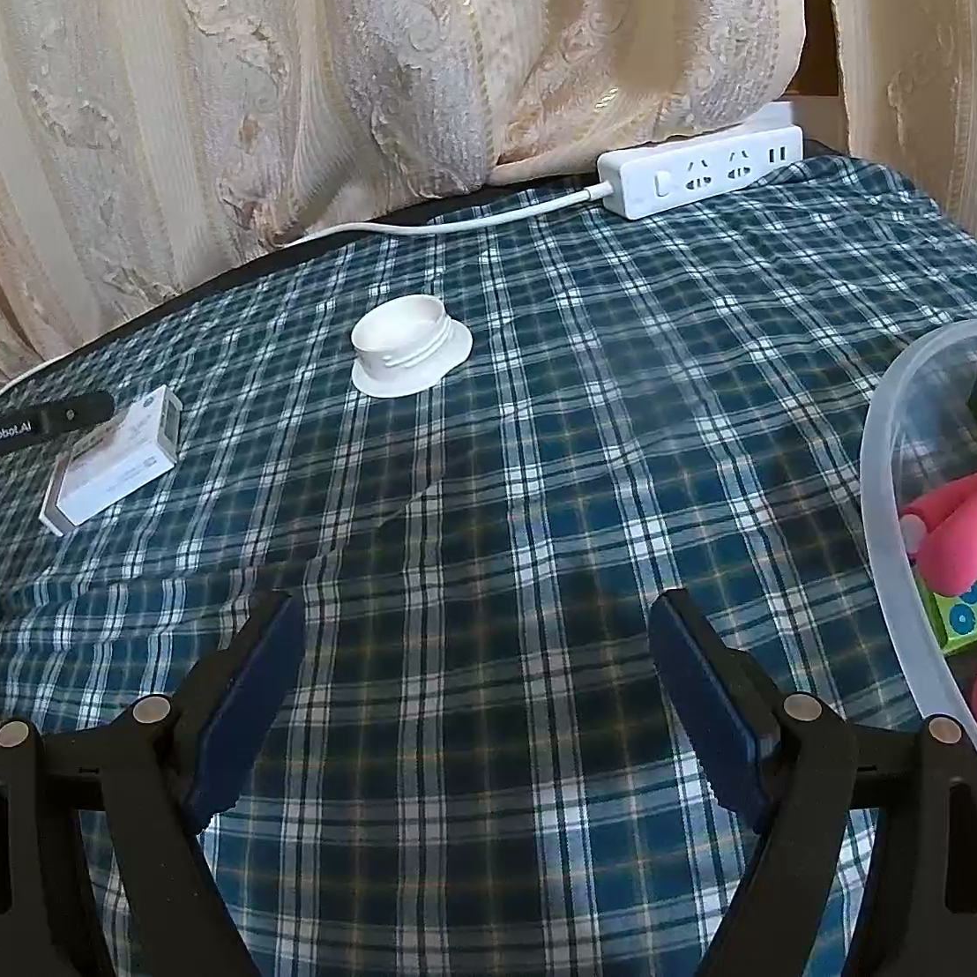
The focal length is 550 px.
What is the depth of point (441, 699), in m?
0.149
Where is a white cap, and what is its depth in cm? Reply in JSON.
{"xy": [406, 342], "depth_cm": 25.2}
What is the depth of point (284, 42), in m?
0.312
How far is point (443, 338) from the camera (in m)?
0.258
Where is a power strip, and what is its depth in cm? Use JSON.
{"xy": [655, 178], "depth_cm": 31.8}
